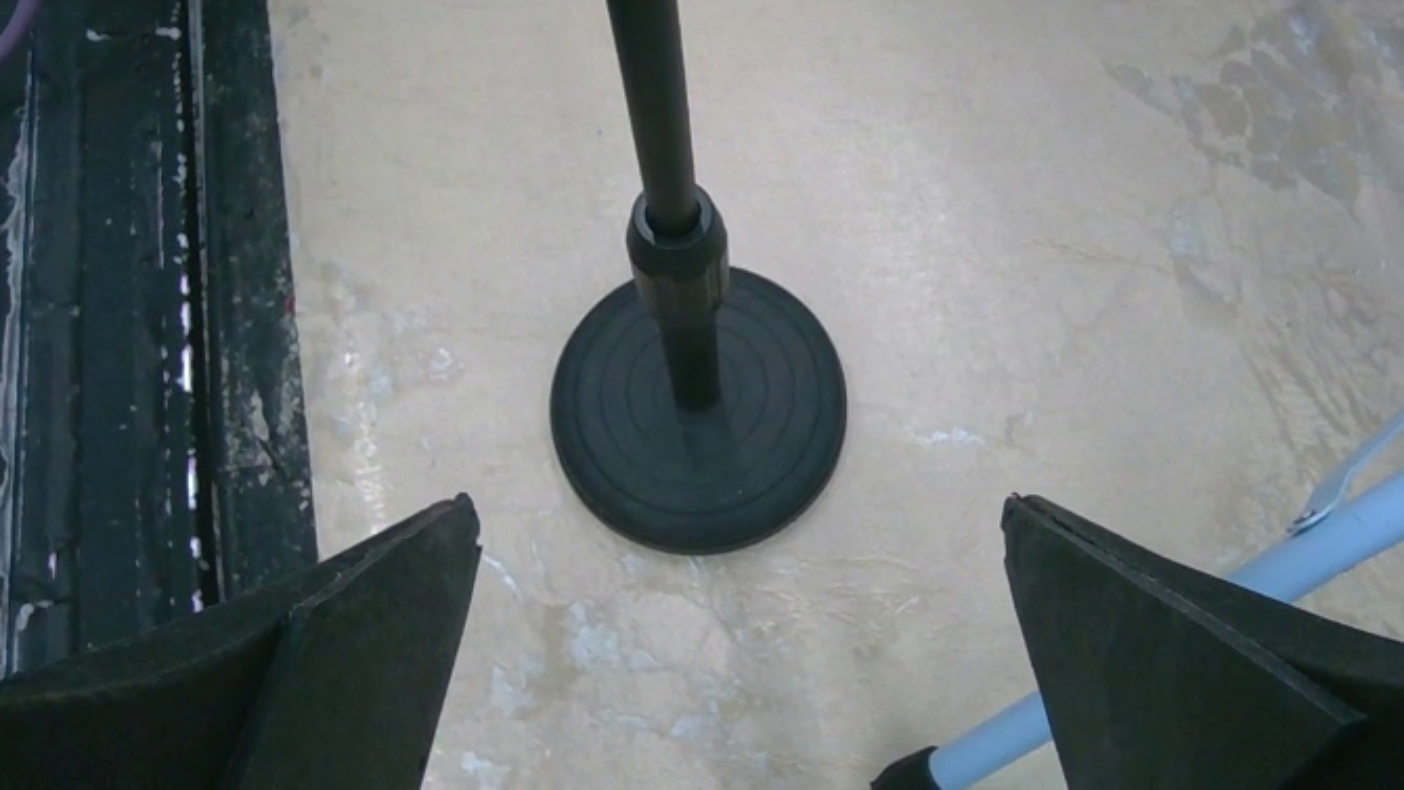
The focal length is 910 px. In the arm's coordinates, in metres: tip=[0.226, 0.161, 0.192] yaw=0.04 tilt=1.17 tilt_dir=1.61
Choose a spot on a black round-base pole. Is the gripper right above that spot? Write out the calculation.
Black round-base pole: at (696, 480)
Going straight down, the gripper lands at: (735, 628)
Gap right in the image ≈ -0.014 m
Gap up in the image ≈ 0.048 m
Image right, in the arm's axes = (cos(yaw), sin(yaw)) = (cos(0.04), sin(0.04)) = (0.999, 0.040)
Image up, in the arm's axes = (-sin(yaw), cos(yaw)) = (-0.040, 0.999)
Move = gap right × image right + gap up × image up = -0.014 × (0.999, 0.040) + 0.048 × (-0.040, 0.999) = (-0.016, 0.047) m
Target = tip + move = (0.226, 0.161) + (-0.016, 0.047) = (0.210, 0.208) m
Distance to move = √((-0.016)² + 0.047²) = 0.050 m
Lined up (within 0.02 m)? 0.050 ≥ 0.02, so no
